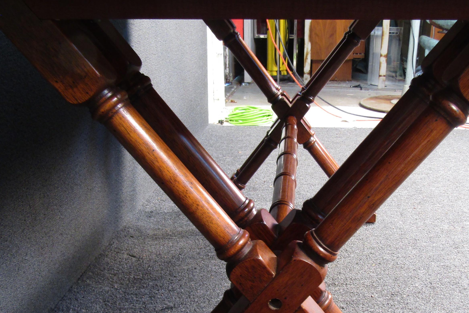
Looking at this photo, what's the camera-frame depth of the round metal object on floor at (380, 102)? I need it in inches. Somewhere near 183.4 inches.
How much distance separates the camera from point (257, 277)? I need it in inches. It's roughly 62.1 inches from the lens.
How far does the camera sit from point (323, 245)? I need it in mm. Around 1569 millimetres.
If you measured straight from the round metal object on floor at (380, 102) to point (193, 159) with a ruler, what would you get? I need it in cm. Just about 311.4 centimetres.
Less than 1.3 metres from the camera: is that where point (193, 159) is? No.
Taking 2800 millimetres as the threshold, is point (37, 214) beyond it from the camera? No.
